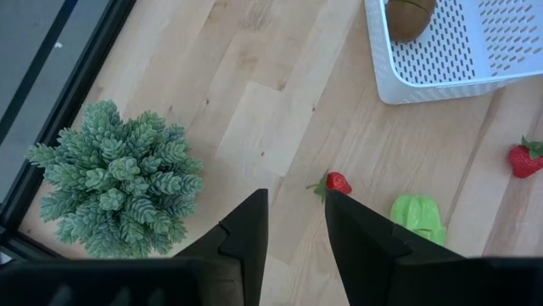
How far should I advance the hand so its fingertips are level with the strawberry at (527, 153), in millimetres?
The strawberry at (527, 153) lies ahead of the gripper tips, along the gripper axis, by 174 millimetres.
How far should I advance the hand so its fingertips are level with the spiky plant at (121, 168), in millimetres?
The spiky plant at (121, 168) lies ahead of the gripper tips, along the gripper axis, by 105 millimetres.
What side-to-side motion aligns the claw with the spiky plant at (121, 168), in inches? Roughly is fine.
In the left-right direction, the spiky plant at (121, 168) is displaced from the claw by 5 inches to the left.
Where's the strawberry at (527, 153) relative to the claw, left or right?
The lateral correction needed for the strawberry at (527, 153) is to the right.
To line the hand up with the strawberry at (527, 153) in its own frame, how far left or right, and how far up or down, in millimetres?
To center the strawberry at (527, 153) on the tool axis, the gripper moves 256 millimetres to the right and 40 millimetres down.
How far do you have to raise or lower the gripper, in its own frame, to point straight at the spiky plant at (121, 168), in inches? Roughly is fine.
The up/down offset of the spiky plant at (121, 168) from the tool axis, in the gripper frame, is 1 inch down.
